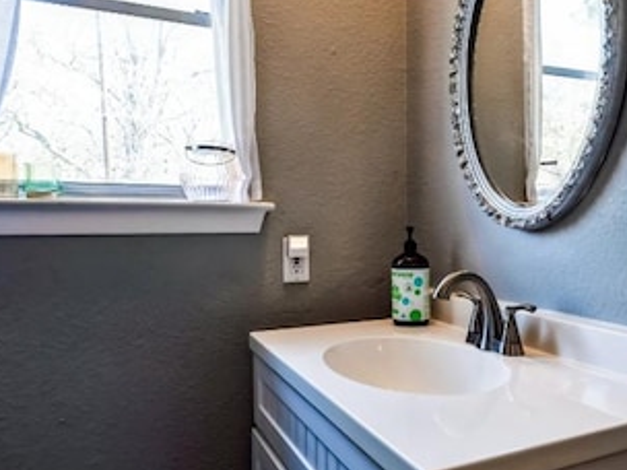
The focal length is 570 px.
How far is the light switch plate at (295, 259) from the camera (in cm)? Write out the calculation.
Endpoints: (295, 234), (295, 284)
True size ~ 12.0 cm
Size in pixels = 284 - 234 = 50 px
Distance from the camera = focal length * true size / size in pixels = 570 * 12.0 / 50 = 136.8 cm
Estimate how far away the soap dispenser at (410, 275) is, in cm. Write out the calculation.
Endpoints: (409, 225), (411, 326)
True size ~ 23.9 cm
Size in pixels = sqrt((411 - 409)**2 + (326 - 225)**2) = 101 px
Distance from the camera = focal length * true size / size in pixels = 570 * 23.9 / 101 = 134.9 cm
